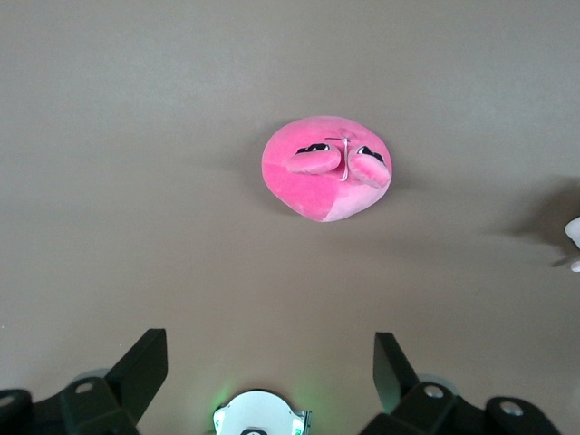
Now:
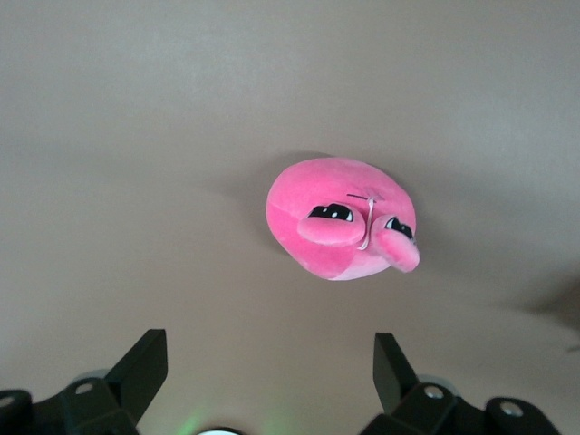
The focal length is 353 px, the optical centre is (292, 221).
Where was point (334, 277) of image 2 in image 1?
[327, 215]
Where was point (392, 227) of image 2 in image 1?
[363, 152]
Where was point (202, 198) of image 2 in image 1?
[206, 175]
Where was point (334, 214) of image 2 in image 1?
[314, 149]
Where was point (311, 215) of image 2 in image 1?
[295, 154]
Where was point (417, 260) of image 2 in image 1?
[388, 176]
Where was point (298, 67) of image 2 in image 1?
[272, 48]
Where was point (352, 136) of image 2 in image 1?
[326, 100]
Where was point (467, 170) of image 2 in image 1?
[430, 114]
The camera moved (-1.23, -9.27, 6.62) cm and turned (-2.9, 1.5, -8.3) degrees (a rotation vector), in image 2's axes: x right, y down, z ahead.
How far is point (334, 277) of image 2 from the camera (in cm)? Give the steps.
Same point in image 1: (327, 215)
Lens distortion: small
Corrected for the turn = (327, 215) rotated by (2.9, -1.5, 8.3) degrees = (320, 202)
Shift in y = 202 − 277 = -75 px
Pixels from centre = 202 − 221 = -19 px
Depth = (focal length × move down − pixels from centre × move ahead) / shift = (353 × (-9.27) − (-19) × 6.62) / (-75) = (-3272.31 − (-125.78)) / (-75) = -3146.53 / (-75) = 42.0 cm
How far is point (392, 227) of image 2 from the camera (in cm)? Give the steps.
Same point in image 1: (363, 152)
Lens distortion: small
Corrected for the turn = (363, 152) rotated by (2.9, -1.5, 8.3) degrees = (365, 144)
Shift in y = 144 − 227 = -83 px
Pixels from centre = 144 − 221 = -77 px
Depth = (focal length × move down − pixels from centre × move ahead) / shift = (353 × (-9.27) − (-77) × 6.62) / (-83) = (-3272.31 − (-509.74)) / (-83) = -2762.57 / (-83) = 33.3 cm
